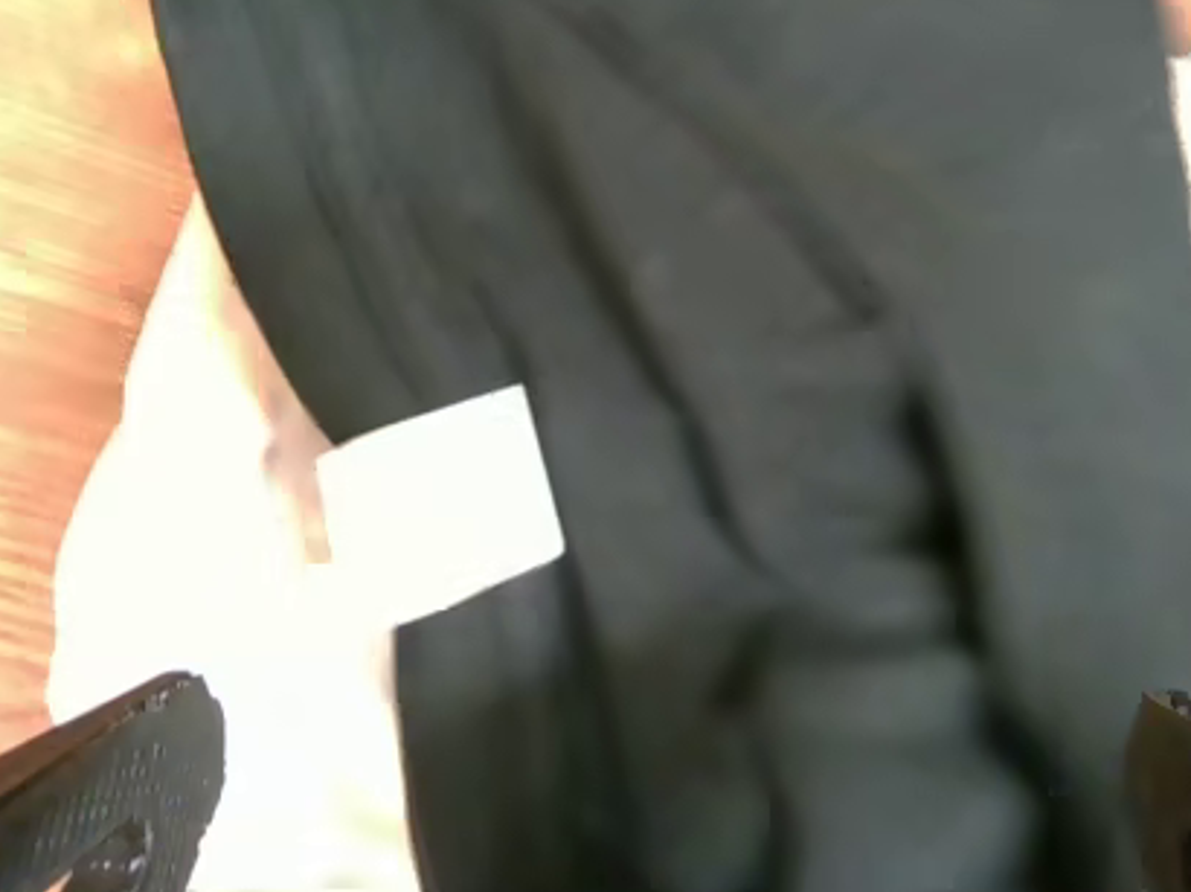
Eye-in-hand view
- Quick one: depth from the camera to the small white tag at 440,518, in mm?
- roughly 139 millimetres
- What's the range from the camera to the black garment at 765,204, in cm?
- roughly 15.3 centimetres
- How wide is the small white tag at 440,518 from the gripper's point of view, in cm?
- roughly 3.2 centimetres
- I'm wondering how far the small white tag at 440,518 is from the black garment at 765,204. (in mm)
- roughly 71 millimetres
